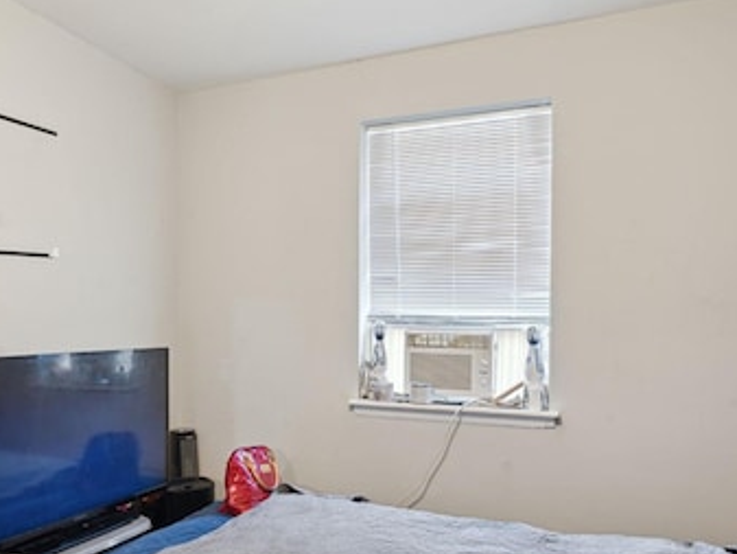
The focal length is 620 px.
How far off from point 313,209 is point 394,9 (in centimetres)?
98

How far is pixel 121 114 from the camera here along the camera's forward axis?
2992 mm

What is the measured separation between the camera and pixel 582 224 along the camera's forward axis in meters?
2.84

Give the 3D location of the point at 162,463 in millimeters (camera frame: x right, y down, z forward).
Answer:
(-952, 859, 2716)

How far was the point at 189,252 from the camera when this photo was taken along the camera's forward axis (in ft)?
11.1

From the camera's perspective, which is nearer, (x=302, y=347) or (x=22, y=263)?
(x=22, y=263)

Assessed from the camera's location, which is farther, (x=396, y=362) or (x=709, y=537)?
(x=396, y=362)

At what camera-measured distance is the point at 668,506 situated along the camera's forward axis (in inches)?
104

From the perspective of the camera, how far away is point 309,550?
1929 millimetres

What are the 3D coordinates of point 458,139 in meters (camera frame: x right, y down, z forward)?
(0.39, -0.64, 3.07)

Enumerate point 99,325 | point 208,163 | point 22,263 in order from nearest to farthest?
point 22,263 → point 99,325 → point 208,163

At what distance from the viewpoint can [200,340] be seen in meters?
3.32

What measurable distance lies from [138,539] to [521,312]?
1914 millimetres

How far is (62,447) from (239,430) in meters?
1.18

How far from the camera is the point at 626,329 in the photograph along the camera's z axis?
9.03ft

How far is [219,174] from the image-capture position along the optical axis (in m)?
3.35

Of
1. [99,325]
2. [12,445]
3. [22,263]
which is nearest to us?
[12,445]

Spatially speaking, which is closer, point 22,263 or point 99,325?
point 22,263

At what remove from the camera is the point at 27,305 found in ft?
7.73

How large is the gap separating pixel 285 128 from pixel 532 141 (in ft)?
3.92

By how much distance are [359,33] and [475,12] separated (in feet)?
1.60

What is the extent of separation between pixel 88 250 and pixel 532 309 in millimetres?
2039

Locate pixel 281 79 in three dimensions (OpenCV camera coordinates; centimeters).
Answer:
(-47, -102, 327)
